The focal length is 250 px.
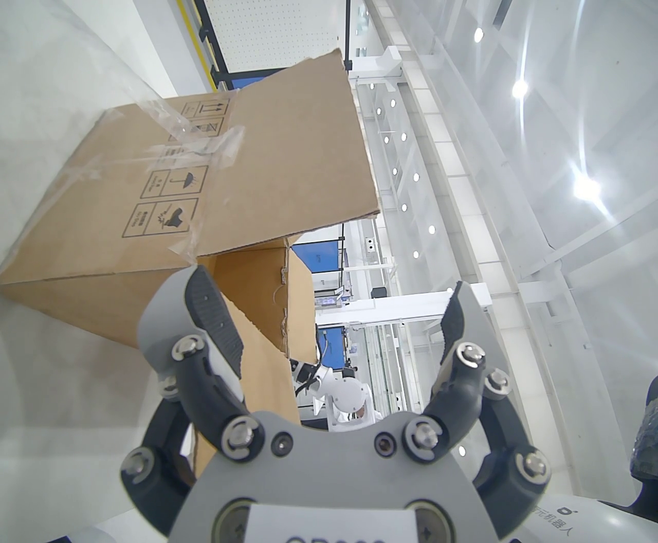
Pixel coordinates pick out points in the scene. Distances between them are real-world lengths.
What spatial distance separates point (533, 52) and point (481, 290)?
576.5 cm

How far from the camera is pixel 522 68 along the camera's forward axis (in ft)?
17.846

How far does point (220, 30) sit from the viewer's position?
167.6cm

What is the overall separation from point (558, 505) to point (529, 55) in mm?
8457

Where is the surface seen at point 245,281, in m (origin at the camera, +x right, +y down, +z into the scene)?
(-0.182, 0.021, 0.496)

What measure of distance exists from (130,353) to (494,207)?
8.262 meters

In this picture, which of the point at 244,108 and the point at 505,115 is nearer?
the point at 244,108

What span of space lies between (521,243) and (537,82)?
12.504 feet

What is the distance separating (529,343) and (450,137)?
250.91 inches

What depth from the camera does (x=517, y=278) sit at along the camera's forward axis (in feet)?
21.225

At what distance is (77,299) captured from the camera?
0.170 m

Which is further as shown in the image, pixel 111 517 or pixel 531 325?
pixel 531 325

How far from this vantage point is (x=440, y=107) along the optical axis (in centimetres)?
766.1

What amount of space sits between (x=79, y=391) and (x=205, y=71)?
2417 millimetres

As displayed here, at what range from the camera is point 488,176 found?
268.77 inches

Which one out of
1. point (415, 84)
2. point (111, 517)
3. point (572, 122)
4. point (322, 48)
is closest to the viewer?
point (111, 517)

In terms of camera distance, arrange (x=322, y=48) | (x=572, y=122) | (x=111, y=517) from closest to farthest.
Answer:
(x=111, y=517) → (x=322, y=48) → (x=572, y=122)

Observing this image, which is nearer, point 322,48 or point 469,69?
point 322,48

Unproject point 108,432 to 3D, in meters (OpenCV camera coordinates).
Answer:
(-0.235, 0.166, 0.234)

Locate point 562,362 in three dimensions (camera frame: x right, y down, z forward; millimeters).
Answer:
(5602, 2266, 5719)

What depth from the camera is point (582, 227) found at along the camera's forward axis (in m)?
4.903

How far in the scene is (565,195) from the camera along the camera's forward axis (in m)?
5.109

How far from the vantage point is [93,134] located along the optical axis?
0.710 feet
